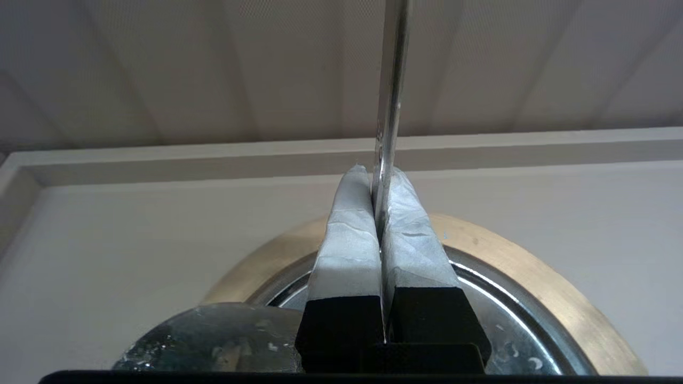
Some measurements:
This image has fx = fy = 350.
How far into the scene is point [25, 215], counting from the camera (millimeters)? About 290 millimeters
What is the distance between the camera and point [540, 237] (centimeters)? About 27.6 centimeters
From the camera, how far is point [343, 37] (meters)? About 0.241 meters
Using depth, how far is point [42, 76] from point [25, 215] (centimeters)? About 12.1 centimeters
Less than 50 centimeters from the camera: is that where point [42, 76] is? Yes
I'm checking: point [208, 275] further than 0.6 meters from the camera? No
